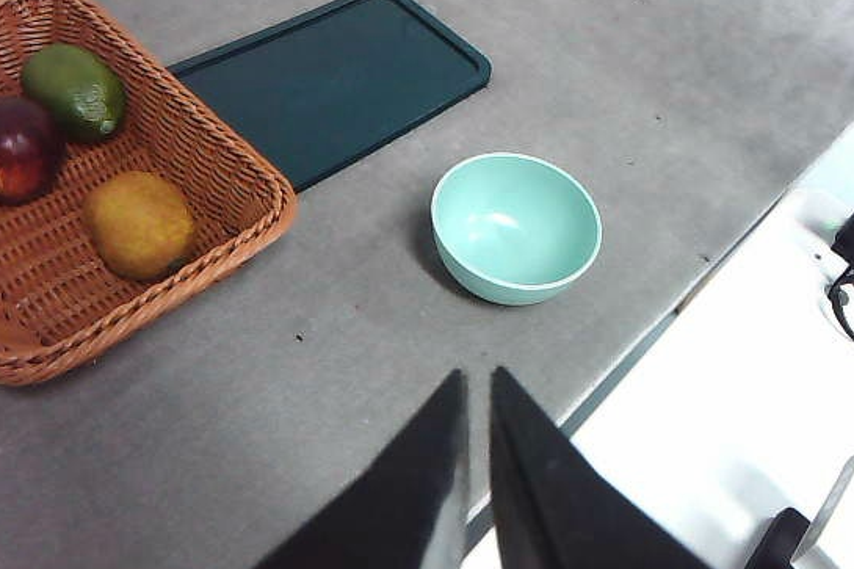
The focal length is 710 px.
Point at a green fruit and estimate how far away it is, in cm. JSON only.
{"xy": [66, 77], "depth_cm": 47.9}
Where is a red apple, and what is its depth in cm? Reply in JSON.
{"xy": [14, 138], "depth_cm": 43.9}
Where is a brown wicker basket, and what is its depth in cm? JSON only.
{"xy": [49, 308], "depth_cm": 43.2}
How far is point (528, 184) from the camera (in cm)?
53.8
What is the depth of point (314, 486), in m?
0.406
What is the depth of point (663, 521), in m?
0.433
